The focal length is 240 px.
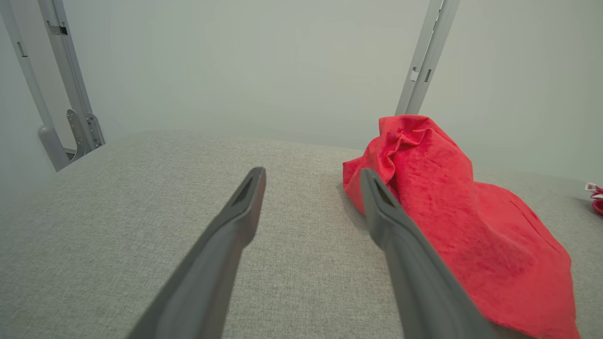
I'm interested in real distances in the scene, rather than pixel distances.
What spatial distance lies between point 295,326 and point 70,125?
0.939 meters

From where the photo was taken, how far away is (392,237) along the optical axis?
0.248 feet

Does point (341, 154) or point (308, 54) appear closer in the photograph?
point (341, 154)

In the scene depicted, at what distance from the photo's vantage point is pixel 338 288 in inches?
8.15

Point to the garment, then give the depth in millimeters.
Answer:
(456, 224), 196 millimeters

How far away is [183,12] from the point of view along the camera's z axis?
57.9 centimetres

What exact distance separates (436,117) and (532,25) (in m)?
0.326

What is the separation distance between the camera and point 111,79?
672 mm

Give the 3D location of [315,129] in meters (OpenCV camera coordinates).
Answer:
(0.044, -0.129, 0.739)

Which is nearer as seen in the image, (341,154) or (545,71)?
(341,154)

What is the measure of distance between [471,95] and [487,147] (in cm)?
20.0

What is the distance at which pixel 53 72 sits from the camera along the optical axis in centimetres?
61.8

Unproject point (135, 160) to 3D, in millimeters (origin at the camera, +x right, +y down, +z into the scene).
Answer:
(-242, -13, 338)

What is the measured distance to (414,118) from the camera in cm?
25.9

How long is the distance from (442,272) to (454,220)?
16.5cm

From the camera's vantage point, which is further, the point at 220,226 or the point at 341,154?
the point at 341,154

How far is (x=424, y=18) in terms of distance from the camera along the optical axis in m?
0.574

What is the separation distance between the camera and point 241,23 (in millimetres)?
590
